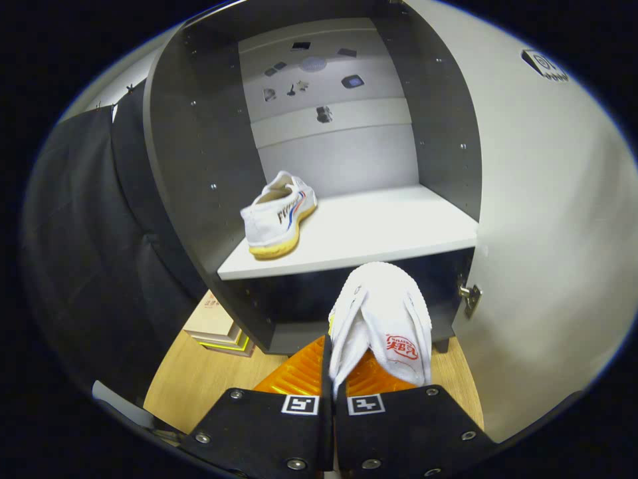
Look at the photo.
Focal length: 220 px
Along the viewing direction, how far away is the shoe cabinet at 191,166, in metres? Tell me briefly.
The shoe cabinet at 191,166 is at a depth of 0.232 m.
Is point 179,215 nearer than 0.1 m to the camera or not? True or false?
False.
